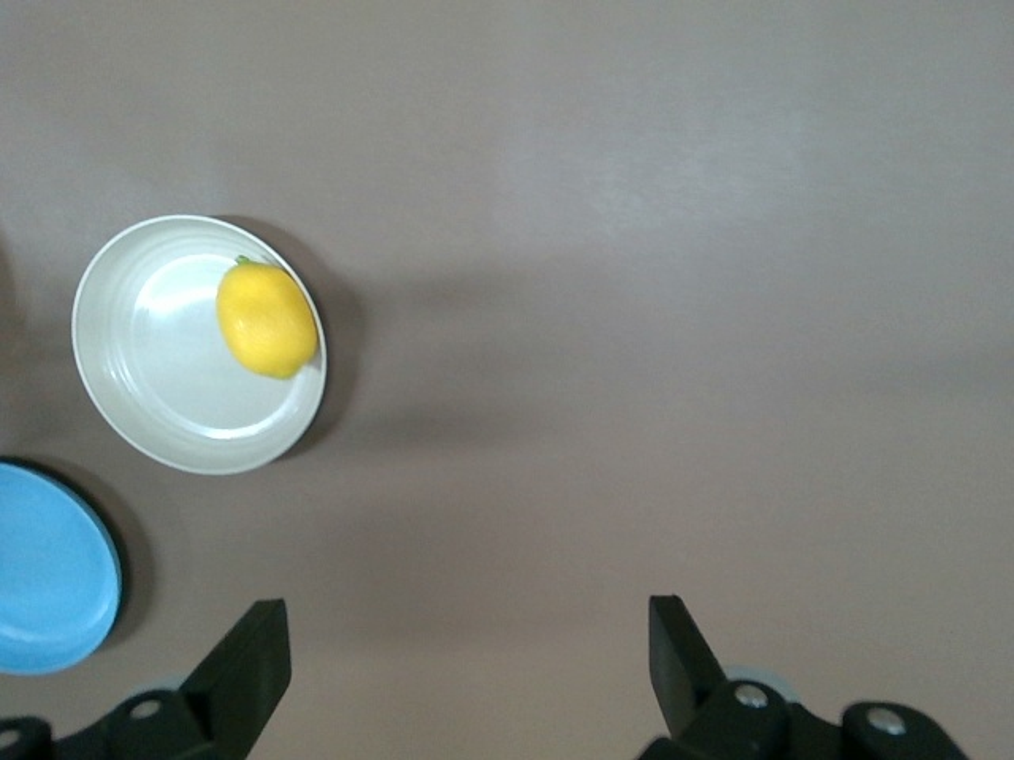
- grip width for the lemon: 6 cm
